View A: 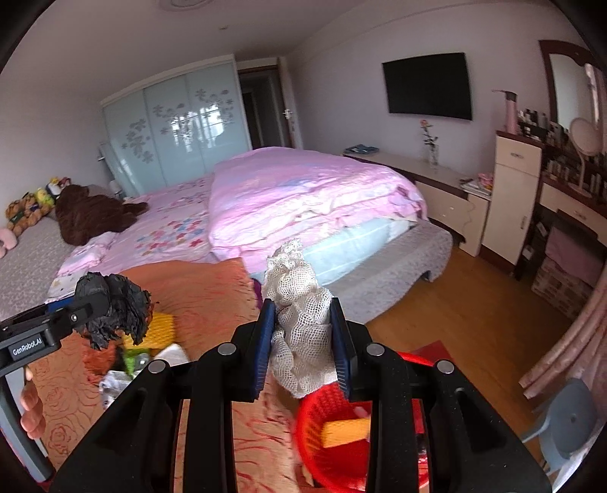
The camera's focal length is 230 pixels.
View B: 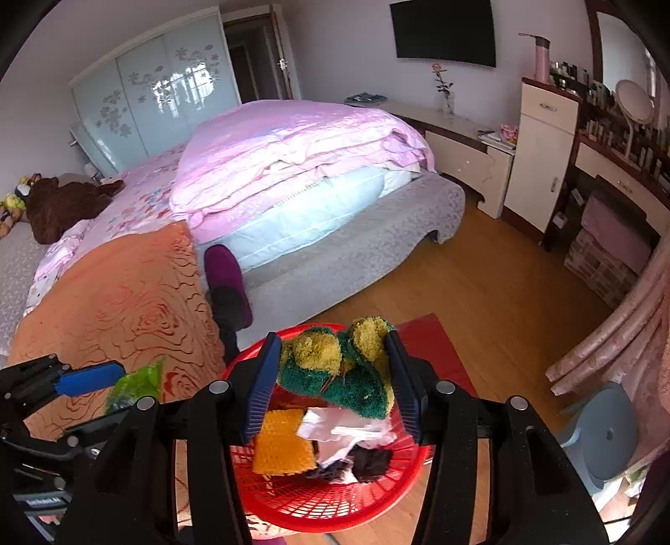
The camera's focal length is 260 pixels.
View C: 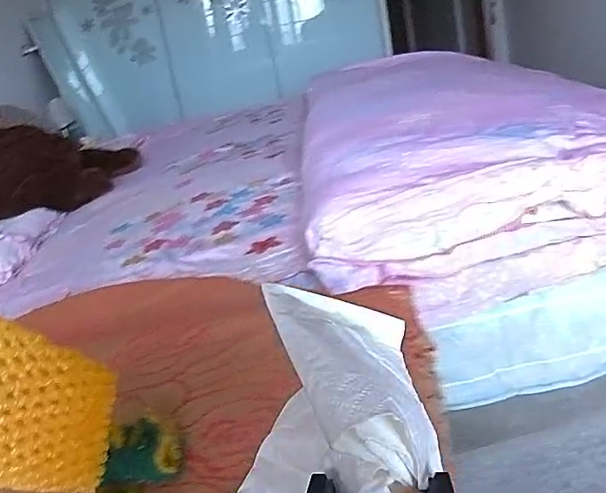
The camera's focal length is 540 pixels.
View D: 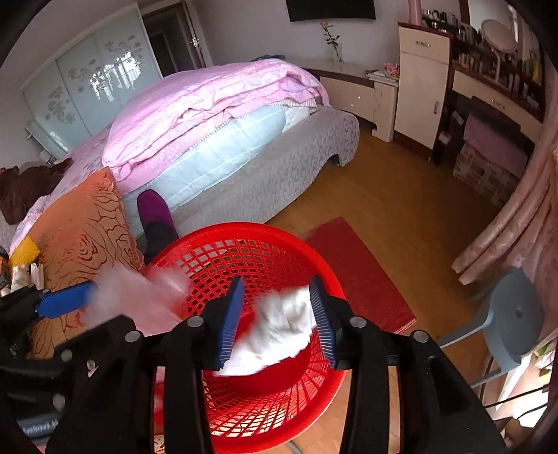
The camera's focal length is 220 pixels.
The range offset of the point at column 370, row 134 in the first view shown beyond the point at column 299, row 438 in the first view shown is 2.1 meters.
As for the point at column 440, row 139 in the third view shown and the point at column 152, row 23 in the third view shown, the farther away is the point at column 152, row 23 in the third view shown.
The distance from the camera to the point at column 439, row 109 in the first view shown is 1.3 meters.
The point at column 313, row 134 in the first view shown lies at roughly 3.5 meters from the camera.
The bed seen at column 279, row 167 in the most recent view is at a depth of 0.8 meters.
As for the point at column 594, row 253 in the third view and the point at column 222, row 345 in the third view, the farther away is the point at column 594, row 253 in the third view.
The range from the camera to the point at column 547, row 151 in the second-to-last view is 0.7 meters.
